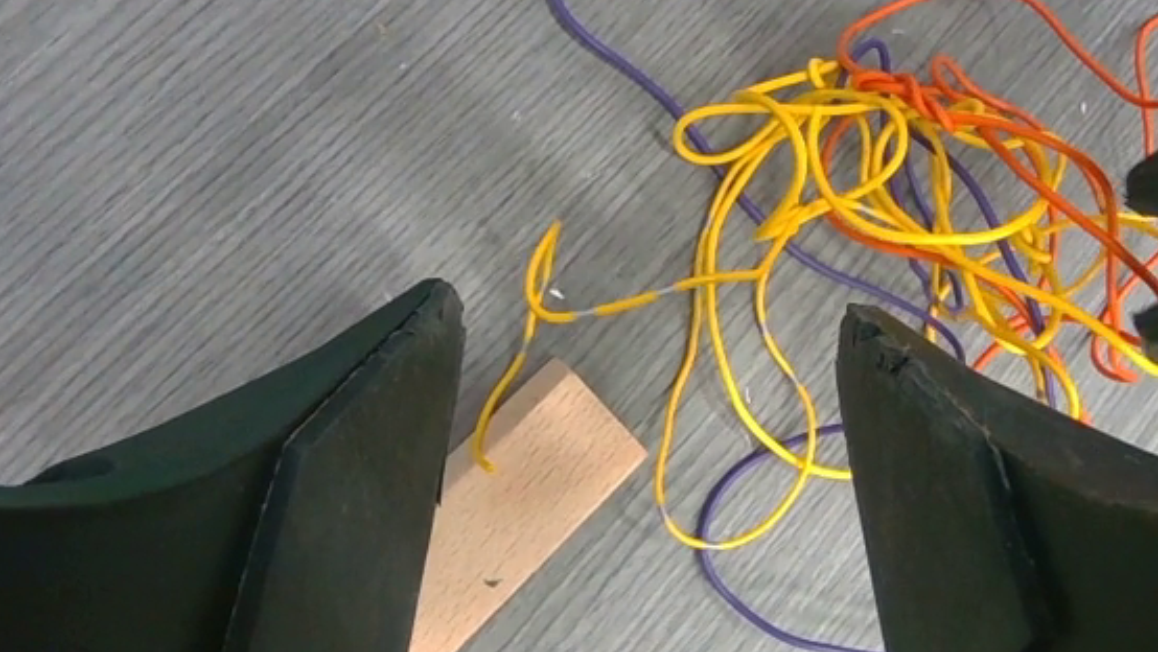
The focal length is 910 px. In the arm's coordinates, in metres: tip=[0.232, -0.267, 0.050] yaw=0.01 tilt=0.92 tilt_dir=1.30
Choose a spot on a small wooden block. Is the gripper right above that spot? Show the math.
Small wooden block: at (563, 452)
Going straight down, the gripper lands at: (583, 293)
Offset right in the image: about -0.008 m
Offset up in the image: about -0.029 m
Image right, in the arm's axes = (cos(yaw), sin(yaw)) = (cos(0.01), sin(0.01)) = (1.000, 0.010)
Image up, in the arm's axes = (-sin(yaw), cos(yaw)) = (-0.010, 1.000)
Move = offset right * image right + offset up * image up = -0.008 * (1.000, 0.010) + (-0.029) * (-0.010, 1.000) = (-0.008, -0.029) m
New position = tip + move = (0.232, -0.267) + (-0.008, -0.029) = (0.224, -0.296) m
Distance to move = sqrt((-0.008)^2 + (-0.029)^2) = 0.030 m
Lined up (within 0.02 m)? 0.030 >= 0.02, so no
